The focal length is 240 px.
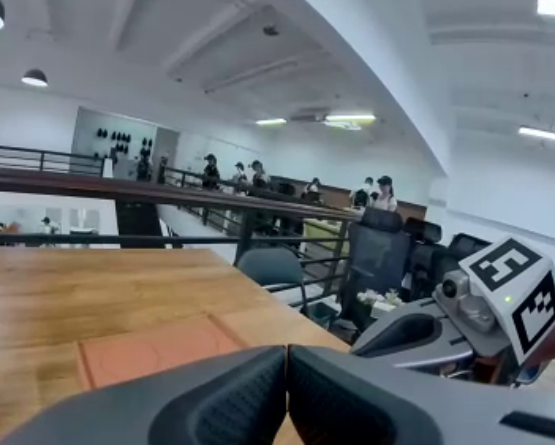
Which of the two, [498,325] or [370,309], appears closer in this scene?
[498,325]

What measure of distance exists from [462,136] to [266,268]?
18.361 feet

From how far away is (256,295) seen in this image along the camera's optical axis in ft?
2.430

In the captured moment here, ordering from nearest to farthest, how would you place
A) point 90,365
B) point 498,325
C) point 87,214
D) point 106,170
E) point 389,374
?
point 389,374 < point 498,325 < point 90,365 < point 87,214 < point 106,170

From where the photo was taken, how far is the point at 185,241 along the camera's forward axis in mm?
1125

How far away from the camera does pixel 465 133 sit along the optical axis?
4.254m

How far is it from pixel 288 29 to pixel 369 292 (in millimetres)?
3942

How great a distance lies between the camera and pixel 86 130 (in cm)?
478.4

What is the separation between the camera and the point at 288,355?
9.8 cm

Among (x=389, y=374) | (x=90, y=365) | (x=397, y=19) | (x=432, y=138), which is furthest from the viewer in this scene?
(x=432, y=138)

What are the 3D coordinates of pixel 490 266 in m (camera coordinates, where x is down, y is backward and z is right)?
(0.040, -0.172, 0.195)

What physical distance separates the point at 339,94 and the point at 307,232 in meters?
3.427

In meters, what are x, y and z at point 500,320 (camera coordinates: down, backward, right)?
(0.077, -0.139, 0.177)

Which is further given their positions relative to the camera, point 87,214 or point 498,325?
point 87,214

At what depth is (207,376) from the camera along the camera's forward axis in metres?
0.074

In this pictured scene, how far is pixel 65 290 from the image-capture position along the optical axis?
1.560 feet

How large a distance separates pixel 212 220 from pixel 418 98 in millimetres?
3833

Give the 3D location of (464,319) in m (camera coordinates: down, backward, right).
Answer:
(0.087, -0.173, 0.168)

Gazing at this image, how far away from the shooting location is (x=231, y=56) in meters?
4.375

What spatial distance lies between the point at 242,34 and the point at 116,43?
121.07 inches

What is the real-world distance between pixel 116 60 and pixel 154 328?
6.704 meters

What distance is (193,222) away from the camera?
441.5cm

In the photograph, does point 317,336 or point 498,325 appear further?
point 317,336
